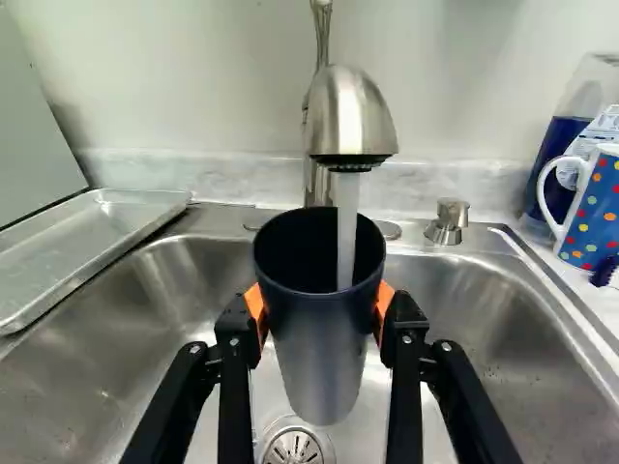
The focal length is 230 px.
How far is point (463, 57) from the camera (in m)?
0.319
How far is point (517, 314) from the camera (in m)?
0.272
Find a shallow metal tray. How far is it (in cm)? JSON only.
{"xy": [92, 237], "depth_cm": 36.3}
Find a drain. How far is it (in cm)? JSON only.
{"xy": [296, 447], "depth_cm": 32.3}
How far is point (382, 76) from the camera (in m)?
0.347
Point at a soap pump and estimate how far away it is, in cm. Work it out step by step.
Pixel: (449, 220)
Opposite edges: (440, 243), (457, 199)
Span in the image = sqrt((457 - 440)^2 + (243 - 199)^2) = 47 px
Real span ≈ 6.7 cm
Depth = focal length * real span / span in the image = 230 * 6.7 / 47 = 32.8 cm
